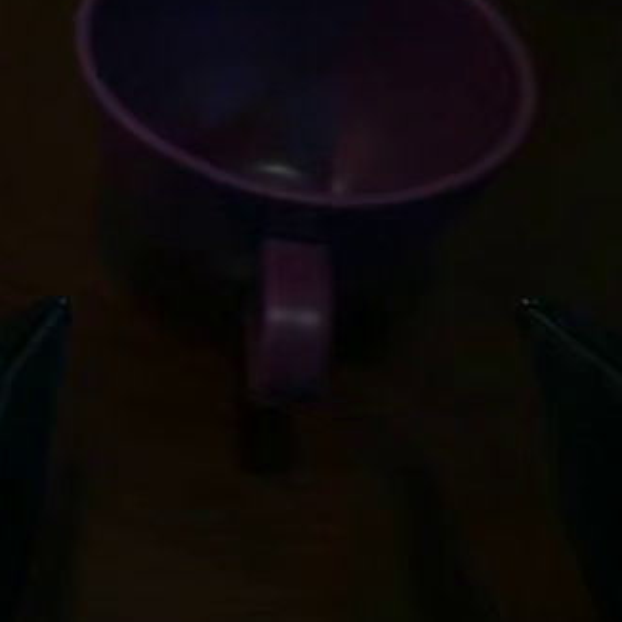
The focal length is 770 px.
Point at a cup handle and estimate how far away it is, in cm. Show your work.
Position in the image: (292, 319)
Edges: (290, 241), (290, 401)
Apparent size = 401 - 241 = 160 px
Physical size: about 2.8 cm
Depth = focal length * physical size / apparent size = 770 * 2.8 / 160 = 13.5 cm
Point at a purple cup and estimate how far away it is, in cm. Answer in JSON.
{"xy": [310, 96], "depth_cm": 20.5}
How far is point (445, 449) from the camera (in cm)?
15.7
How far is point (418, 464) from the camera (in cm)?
15.4
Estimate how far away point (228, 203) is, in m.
0.132
